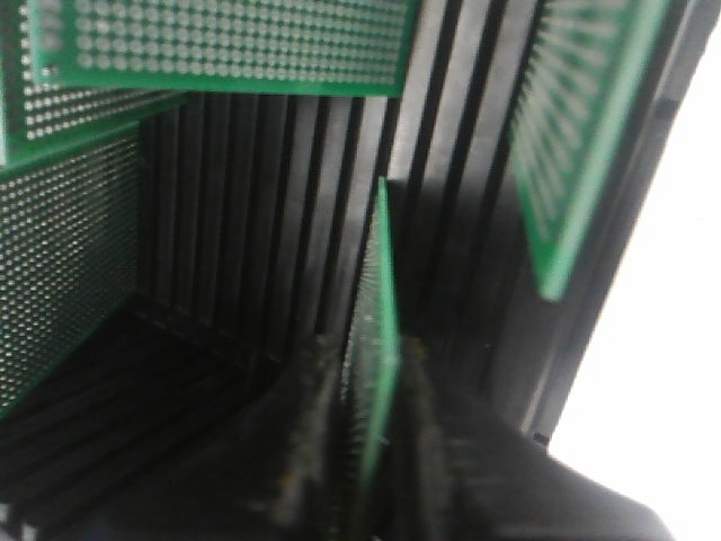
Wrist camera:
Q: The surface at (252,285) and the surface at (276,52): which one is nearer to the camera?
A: surface at (276,52)
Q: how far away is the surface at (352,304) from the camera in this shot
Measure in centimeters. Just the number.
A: 15.7
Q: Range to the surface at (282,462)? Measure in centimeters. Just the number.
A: 6.9
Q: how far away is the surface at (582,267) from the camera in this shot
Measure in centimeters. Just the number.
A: 12.4
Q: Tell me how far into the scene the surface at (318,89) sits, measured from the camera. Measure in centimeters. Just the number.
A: 11.4
